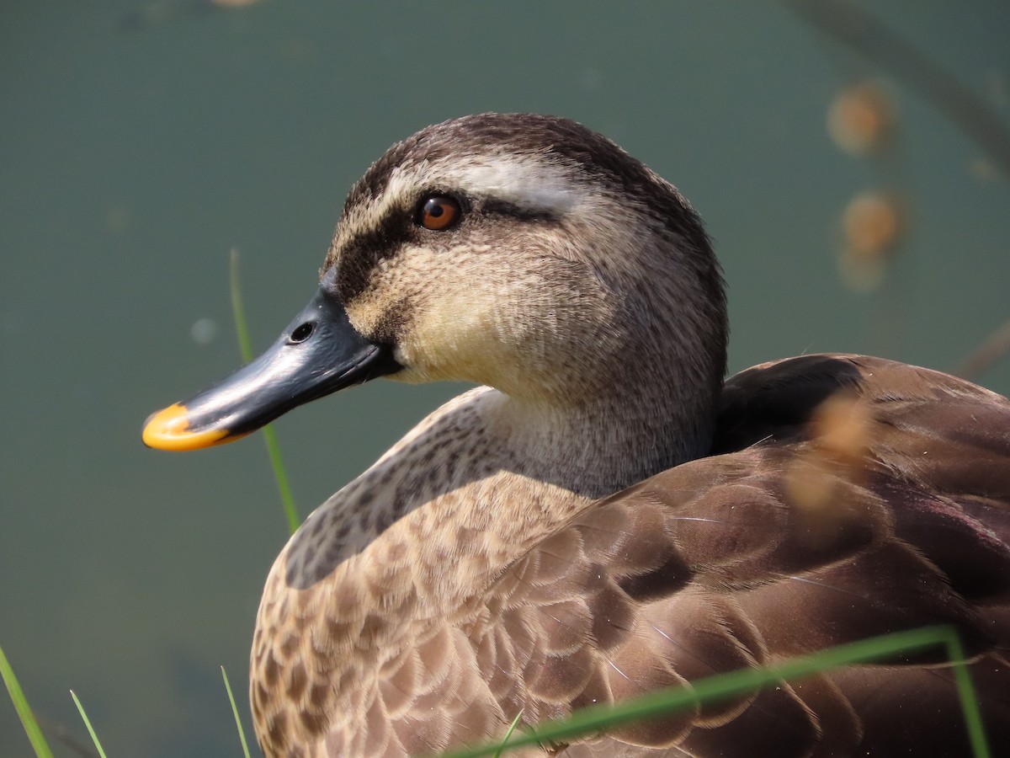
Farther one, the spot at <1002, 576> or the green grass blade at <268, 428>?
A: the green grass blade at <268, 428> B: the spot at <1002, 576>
A
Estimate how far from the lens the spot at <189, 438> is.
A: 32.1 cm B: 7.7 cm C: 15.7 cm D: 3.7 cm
A
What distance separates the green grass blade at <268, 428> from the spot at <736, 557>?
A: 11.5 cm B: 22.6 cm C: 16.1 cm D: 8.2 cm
A
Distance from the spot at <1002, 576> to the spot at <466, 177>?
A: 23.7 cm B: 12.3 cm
B
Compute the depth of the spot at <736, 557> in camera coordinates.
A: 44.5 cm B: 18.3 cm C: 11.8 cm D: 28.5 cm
D
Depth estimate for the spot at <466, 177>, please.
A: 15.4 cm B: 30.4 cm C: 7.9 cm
B
